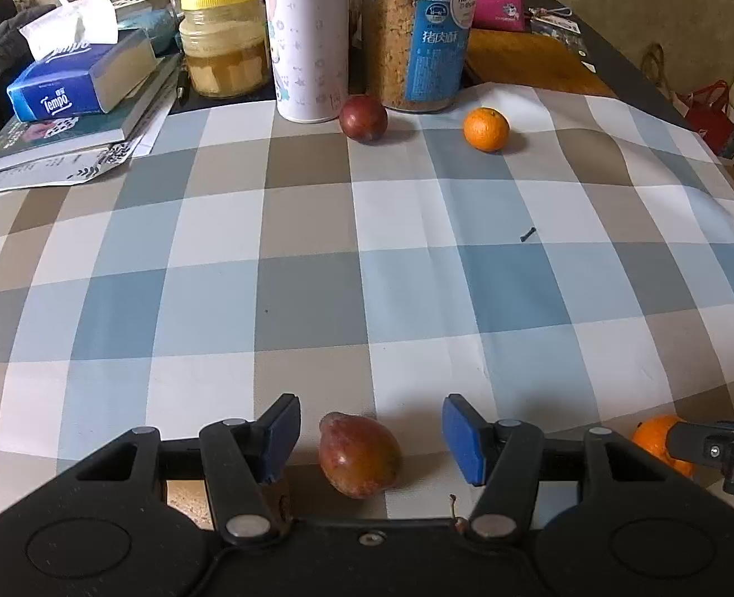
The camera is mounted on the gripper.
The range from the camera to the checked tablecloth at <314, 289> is 24.8 cm.
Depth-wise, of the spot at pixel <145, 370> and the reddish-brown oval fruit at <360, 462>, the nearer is the reddish-brown oval fruit at <360, 462>.
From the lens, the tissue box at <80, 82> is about 29.1 cm away.
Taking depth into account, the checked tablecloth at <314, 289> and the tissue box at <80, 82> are 32.3 cm apart.
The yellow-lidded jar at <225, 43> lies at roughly 30.8 cm from the camera.
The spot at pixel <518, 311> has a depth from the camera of 24.3 cm.
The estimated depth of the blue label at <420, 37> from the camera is 27.9 cm.
